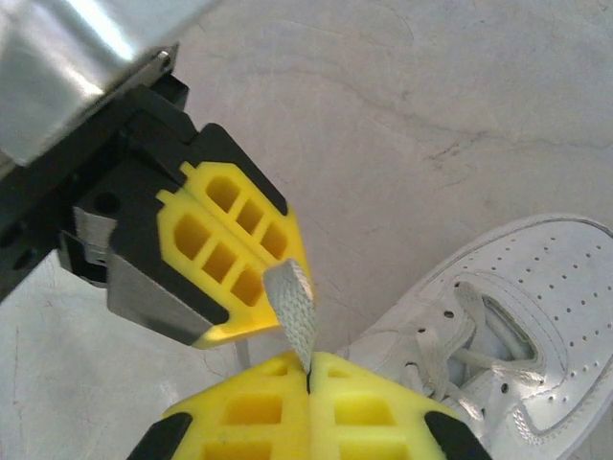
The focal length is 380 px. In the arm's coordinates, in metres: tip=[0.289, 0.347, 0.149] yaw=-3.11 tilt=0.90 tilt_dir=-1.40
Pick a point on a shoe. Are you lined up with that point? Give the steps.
Shoe: pixel (501, 335)
Where the gripper would land, going straight down: (349, 389)
Offset right in the picture ≈ 0.066 m
Offset up in the picture ≈ 0.017 m
Picture right, in the arm's axes = (cos(yaw), sin(yaw)) = (cos(-3.11), sin(-3.11)) = (-1.000, -0.032)
Picture up, in the arm's axes = (-sin(yaw), cos(yaw)) = (0.032, -1.000)
Move = offset right * picture right + offset up * picture up = 0.066 * (-1.000, -0.032) + 0.017 * (0.032, -1.000) = (-0.065, -0.019) m
Goal = tip + move = (0.289, 0.347) + (-0.065, -0.019) = (0.224, 0.328) m
Length of the move = sqrt((-0.065)^2 + (-0.019)^2) = 0.068 m
Lined up (within 0.02 m)? 0.068 >= 0.02, so no
